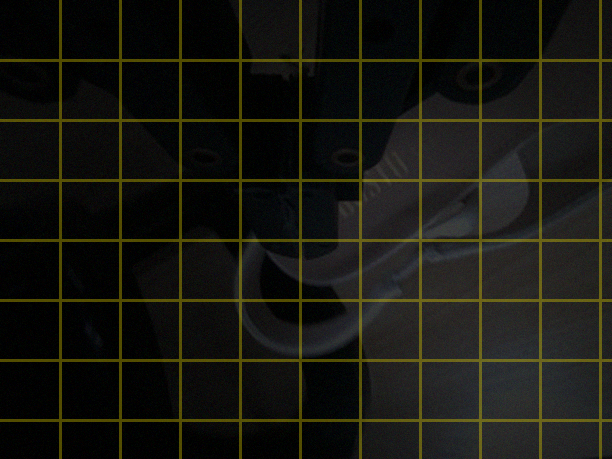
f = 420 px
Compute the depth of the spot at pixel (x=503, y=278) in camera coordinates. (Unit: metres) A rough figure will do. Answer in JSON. {"result_m": 0.19}
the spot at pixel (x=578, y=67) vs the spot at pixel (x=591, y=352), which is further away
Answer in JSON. {"result": "spot at pixel (x=591, y=352)"}
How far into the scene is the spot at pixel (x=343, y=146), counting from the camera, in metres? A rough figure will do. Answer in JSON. {"result_m": 0.07}
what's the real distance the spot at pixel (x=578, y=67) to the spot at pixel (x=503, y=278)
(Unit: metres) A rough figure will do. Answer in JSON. {"result_m": 0.10}
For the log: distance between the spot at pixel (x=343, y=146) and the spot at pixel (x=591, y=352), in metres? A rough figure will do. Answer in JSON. {"result_m": 0.19}
